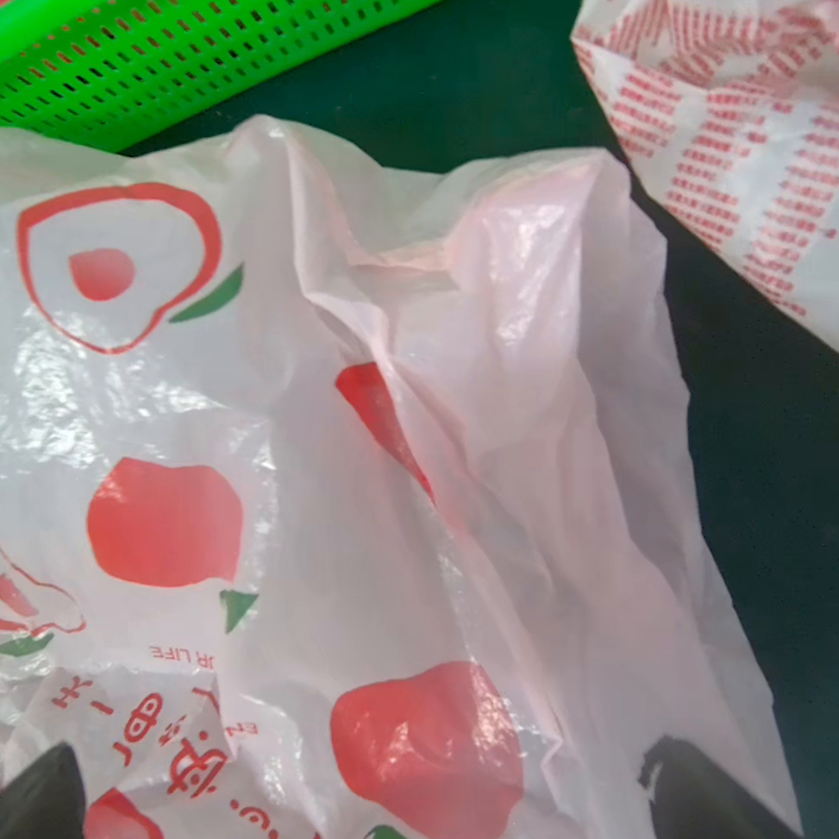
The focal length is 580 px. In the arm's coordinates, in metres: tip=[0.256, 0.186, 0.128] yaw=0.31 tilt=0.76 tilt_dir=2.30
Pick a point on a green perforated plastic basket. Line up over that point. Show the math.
Green perforated plastic basket: pixel (139, 36)
Where the gripper would land: (468, 687)
Error right in the image ~ -0.115 m
Error up in the image ~ 0.240 m
Image right, in the arm's axes = (cos(yaw), sin(yaw)) = (cos(0.31), sin(0.31)) = (0.952, 0.305)
Image up, in the arm's axes = (-sin(yaw), cos(yaw)) = (-0.305, 0.952)
Move = error right * image right + error up * image up = -0.115 * (0.952, 0.305) + 0.240 * (-0.305, 0.952) = (-0.183, 0.193) m
Goal = tip + move = (0.256, 0.186) + (-0.183, 0.193) = (0.073, 0.379) m
Distance to move = sqrt((-0.183)**2 + 0.193**2) = 0.266 m
Lined up already (within 0.02 m)? 0.266 >= 0.02, so no
